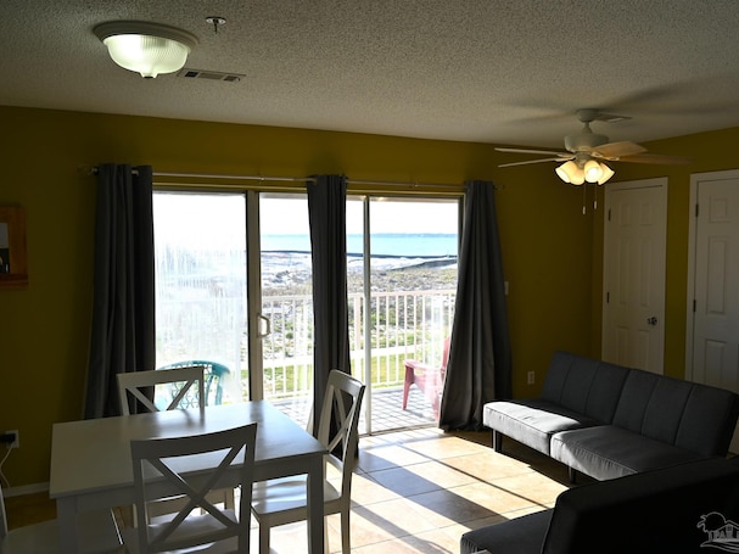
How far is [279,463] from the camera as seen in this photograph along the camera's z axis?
248cm

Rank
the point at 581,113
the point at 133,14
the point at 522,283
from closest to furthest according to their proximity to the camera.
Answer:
1. the point at 133,14
2. the point at 581,113
3. the point at 522,283

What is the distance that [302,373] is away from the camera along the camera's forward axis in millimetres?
4783

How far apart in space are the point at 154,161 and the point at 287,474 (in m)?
2.51

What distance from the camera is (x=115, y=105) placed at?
12.4 ft

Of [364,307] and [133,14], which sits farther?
[364,307]

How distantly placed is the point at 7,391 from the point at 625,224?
4.91m

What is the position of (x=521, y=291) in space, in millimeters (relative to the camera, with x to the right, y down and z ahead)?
(1350, 130, 5501)

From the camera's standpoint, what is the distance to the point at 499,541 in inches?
97.9

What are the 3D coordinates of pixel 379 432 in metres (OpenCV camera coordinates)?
(0.08, 1.27, 5.08)

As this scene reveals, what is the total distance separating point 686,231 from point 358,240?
8.53ft

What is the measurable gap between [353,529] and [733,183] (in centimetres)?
364

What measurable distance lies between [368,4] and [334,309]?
2656 mm

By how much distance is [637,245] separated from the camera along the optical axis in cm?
535

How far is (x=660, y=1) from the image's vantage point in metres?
2.18

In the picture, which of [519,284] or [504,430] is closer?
[504,430]

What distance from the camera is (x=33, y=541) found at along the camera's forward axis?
7.99ft

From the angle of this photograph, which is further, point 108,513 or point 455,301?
point 455,301

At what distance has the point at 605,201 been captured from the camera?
5657 mm

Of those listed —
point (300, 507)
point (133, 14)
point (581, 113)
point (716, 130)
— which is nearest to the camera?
point (133, 14)

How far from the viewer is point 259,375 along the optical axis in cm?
454

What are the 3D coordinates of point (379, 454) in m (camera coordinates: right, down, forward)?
(0.07, 1.32, 4.63)

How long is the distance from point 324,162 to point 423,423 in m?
2.33
